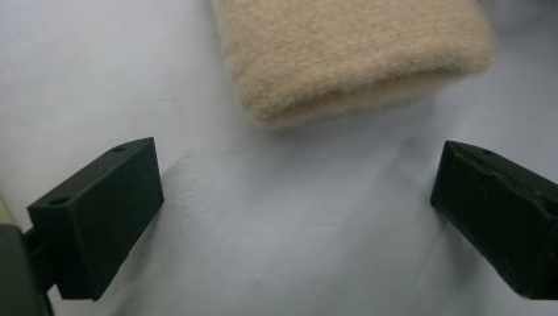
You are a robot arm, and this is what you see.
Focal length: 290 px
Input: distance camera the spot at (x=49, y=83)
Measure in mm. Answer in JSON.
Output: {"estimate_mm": 115}
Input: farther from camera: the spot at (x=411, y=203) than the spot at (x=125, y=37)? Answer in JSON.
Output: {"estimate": false}
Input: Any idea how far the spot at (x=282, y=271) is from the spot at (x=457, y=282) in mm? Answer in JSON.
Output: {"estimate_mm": 54}
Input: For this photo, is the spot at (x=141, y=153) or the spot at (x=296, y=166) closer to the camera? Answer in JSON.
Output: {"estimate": "spot at (x=141, y=153)"}
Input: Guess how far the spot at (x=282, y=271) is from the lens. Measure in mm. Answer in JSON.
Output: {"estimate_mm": 88}
